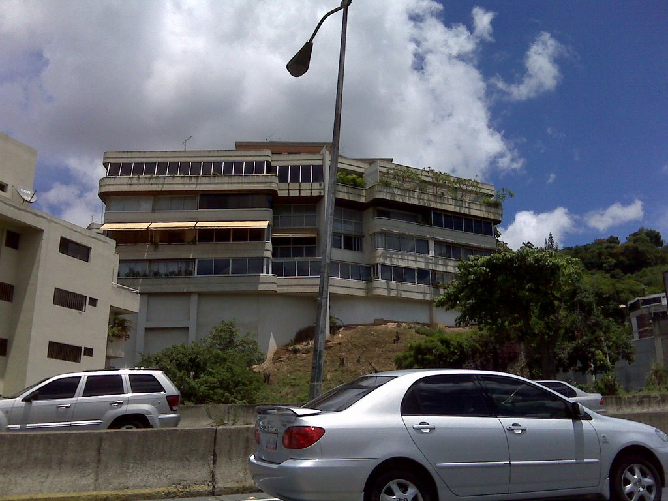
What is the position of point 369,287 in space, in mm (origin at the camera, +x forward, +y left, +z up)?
(51250, -2934, -3042)

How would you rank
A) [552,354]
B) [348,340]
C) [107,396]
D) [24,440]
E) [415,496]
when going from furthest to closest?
[348,340] → [552,354] → [107,396] → [24,440] → [415,496]

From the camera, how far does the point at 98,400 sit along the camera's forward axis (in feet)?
41.8

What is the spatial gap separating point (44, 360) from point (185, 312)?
61.3ft

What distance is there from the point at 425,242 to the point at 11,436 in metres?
48.3

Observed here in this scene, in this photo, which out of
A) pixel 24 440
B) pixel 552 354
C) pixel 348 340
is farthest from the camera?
pixel 348 340

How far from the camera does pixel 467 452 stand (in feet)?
20.3

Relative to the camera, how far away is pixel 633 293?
70.9 meters

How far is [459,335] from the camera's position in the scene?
45531 mm

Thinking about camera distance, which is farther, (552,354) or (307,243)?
(307,243)

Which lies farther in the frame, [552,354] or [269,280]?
[269,280]

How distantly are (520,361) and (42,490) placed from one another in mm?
41673

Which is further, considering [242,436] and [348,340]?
[348,340]

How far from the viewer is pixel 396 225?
2090 inches

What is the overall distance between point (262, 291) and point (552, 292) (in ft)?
82.4

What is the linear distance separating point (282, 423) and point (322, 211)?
1832 inches

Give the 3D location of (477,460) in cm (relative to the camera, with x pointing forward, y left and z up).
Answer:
(620, -143, -210)

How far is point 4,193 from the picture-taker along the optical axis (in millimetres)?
31344

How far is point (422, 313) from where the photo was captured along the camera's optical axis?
5353 centimetres

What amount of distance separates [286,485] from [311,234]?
46043 millimetres

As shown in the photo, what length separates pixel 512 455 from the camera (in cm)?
637

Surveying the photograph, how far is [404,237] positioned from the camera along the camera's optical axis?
175 feet

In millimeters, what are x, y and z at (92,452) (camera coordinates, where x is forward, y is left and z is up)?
(7910, 3071, -2572)
